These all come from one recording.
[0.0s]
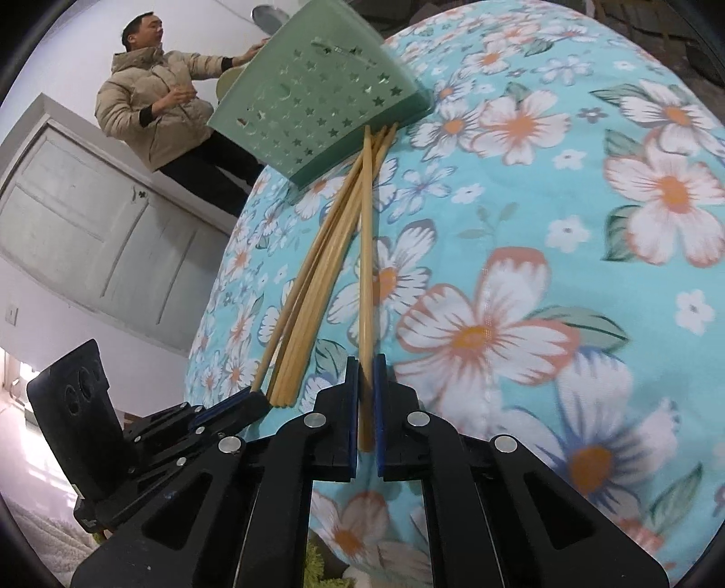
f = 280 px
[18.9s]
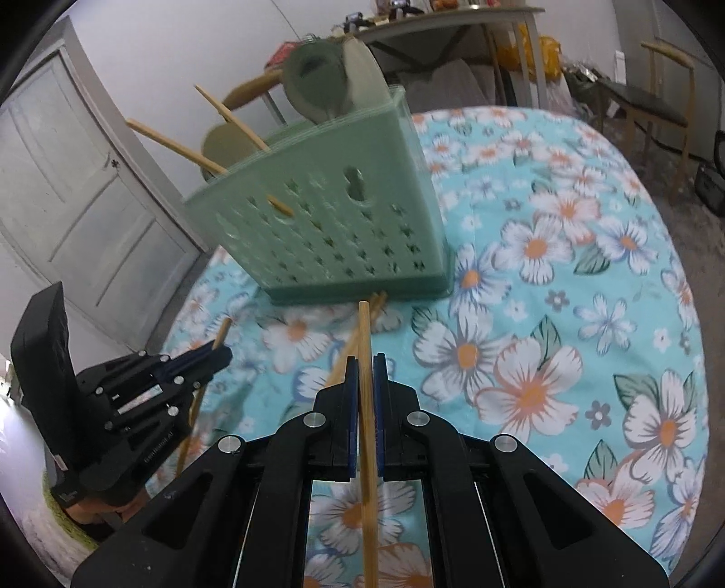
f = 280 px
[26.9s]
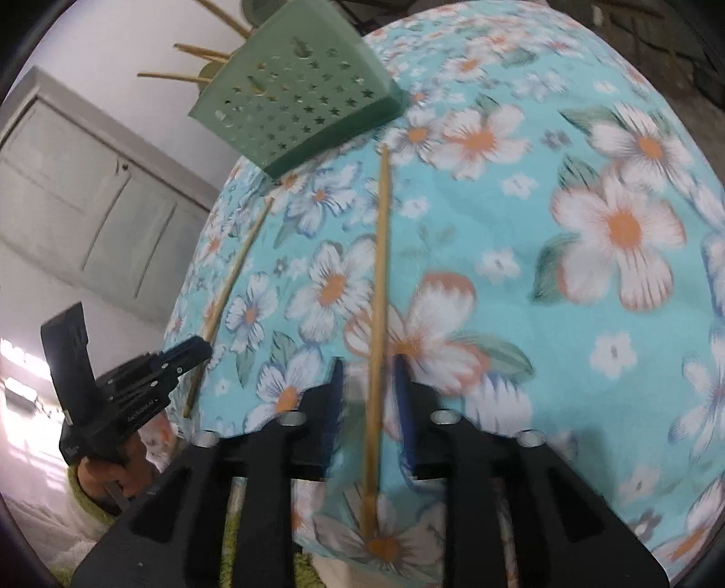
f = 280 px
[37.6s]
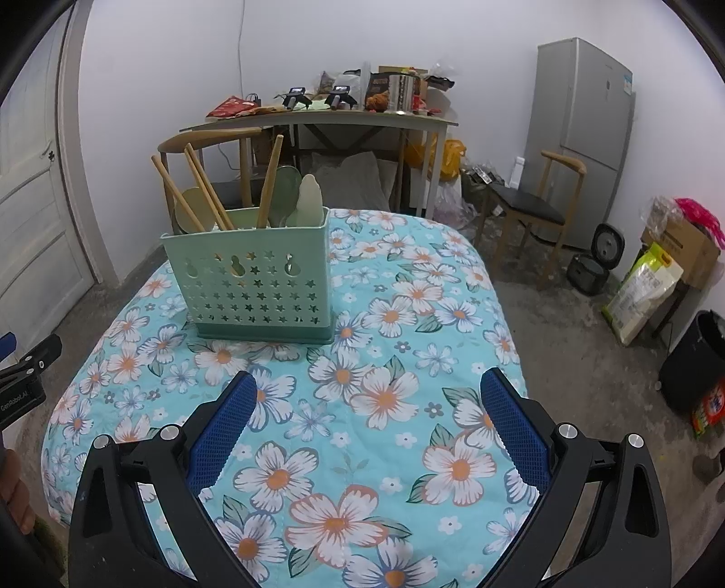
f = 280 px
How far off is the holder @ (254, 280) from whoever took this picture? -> 261 mm
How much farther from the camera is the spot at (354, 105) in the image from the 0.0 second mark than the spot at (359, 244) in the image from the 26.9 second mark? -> 40 mm
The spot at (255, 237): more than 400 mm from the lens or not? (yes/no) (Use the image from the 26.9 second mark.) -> no
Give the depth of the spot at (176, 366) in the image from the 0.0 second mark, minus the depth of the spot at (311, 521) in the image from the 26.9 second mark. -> 1120 mm
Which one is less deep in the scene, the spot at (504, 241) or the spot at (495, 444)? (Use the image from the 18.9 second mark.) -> the spot at (495, 444)
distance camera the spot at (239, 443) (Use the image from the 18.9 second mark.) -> 64 mm
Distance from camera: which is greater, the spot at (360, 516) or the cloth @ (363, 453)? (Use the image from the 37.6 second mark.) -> the cloth @ (363, 453)
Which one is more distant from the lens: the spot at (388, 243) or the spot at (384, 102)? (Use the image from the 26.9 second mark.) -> the spot at (384, 102)
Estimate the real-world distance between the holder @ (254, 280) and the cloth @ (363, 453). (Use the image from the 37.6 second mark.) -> 191 mm
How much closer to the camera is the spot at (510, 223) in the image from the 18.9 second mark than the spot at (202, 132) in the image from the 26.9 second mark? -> 987 mm
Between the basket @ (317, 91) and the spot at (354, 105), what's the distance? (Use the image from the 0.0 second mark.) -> 36 mm
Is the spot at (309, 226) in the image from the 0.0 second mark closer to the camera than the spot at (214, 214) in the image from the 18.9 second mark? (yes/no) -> no
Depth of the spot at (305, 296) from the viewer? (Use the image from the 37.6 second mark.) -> 275 mm
